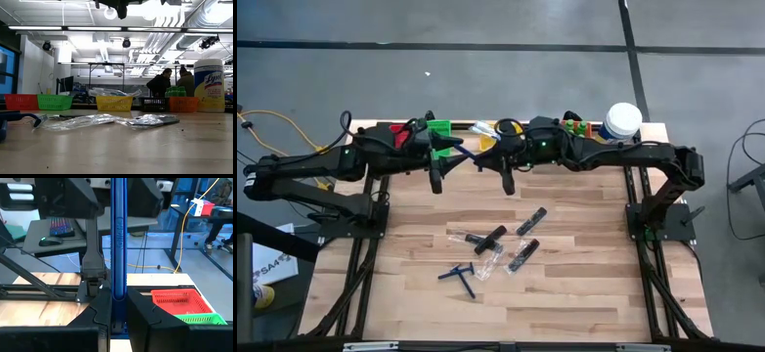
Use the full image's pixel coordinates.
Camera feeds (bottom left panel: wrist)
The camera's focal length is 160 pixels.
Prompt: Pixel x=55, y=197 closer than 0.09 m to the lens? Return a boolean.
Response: false

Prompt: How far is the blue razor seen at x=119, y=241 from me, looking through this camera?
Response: 89 mm

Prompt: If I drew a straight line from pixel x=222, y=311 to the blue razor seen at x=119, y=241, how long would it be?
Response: 2022 mm

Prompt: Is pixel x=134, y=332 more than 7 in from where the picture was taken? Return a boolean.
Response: false

